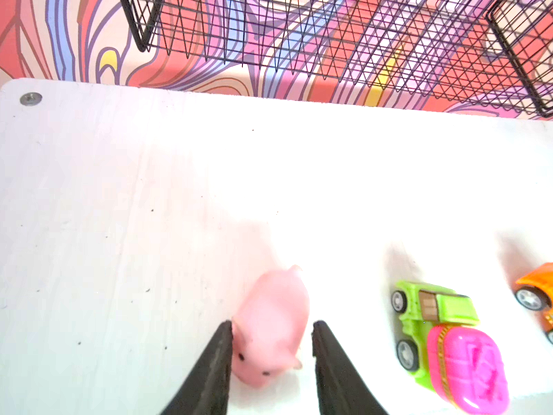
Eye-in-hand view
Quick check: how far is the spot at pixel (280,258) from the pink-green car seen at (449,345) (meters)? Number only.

0.08

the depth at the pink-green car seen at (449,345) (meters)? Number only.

0.10

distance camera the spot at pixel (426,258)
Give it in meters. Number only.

0.15

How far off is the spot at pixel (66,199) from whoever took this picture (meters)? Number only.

0.13

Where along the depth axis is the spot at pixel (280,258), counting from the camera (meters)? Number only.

0.13

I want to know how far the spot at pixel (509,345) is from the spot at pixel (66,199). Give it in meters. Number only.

0.26

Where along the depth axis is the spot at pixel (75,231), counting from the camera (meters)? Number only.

0.12

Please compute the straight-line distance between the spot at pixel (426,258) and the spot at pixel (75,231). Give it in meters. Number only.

0.20

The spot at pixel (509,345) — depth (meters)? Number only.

0.13

